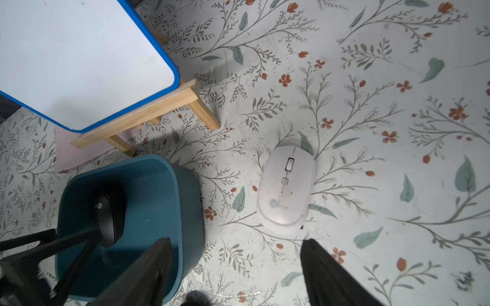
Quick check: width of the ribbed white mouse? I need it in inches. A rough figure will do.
2 inches.
